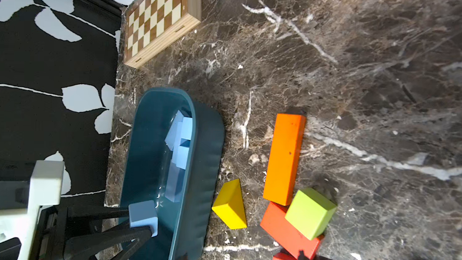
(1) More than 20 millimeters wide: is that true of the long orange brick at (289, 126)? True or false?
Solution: True
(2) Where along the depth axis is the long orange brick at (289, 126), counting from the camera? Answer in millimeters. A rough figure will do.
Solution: 220 millimeters
